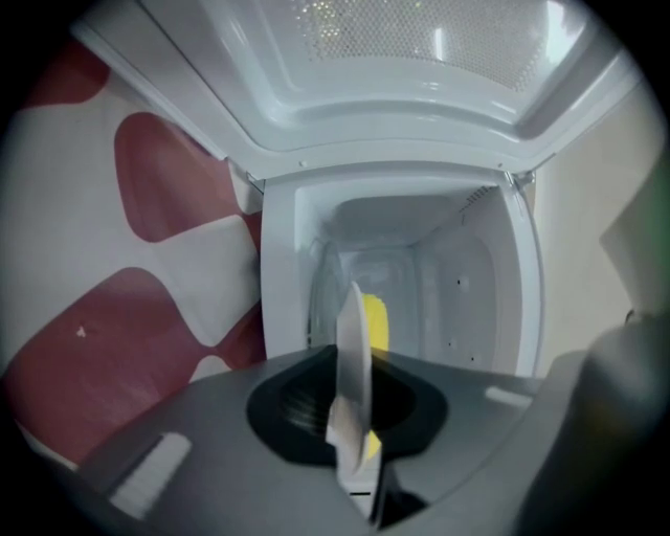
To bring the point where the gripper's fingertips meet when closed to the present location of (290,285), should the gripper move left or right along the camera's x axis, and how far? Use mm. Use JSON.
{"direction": "left", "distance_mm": 40}

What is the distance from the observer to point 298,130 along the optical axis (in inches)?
2.57

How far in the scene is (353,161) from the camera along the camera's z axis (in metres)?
0.092

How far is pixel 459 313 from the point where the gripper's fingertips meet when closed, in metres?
0.205

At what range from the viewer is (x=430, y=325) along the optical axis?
292mm

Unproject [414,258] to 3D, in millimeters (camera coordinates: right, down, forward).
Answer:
(177, -23, 345)

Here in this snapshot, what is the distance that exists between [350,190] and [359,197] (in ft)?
0.044

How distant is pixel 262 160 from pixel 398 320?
1.235 feet

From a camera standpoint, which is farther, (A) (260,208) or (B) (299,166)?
(A) (260,208)

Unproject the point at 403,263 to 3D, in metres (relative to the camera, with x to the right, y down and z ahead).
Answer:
(0.153, -0.010, 0.351)

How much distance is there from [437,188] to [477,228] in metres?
0.085

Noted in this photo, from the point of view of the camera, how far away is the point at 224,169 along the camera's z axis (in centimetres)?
7.5

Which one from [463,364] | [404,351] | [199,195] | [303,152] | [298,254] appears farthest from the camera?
[404,351]

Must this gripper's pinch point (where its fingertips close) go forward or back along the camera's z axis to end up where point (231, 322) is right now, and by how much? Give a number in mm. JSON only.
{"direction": "back", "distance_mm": 30}

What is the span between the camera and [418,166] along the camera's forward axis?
9.5 cm

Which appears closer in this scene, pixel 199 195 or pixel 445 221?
pixel 199 195

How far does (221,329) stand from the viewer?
71 millimetres

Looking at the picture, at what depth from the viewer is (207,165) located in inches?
2.45

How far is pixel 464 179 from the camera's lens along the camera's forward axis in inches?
3.78

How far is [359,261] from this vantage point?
1.185 feet

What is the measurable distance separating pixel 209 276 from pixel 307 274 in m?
0.066

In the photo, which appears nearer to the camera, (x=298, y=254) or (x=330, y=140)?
(x=330, y=140)

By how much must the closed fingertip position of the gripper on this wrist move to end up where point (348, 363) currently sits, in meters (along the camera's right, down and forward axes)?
(-0.001, 0.009, -0.016)

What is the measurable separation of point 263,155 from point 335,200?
6.8cm

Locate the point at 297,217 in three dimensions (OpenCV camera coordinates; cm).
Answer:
(-2.9, -3.7, 10.9)

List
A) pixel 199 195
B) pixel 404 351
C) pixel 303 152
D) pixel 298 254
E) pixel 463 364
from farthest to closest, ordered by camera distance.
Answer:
1. pixel 404 351
2. pixel 463 364
3. pixel 298 254
4. pixel 303 152
5. pixel 199 195

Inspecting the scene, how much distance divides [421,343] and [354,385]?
12.48 inches
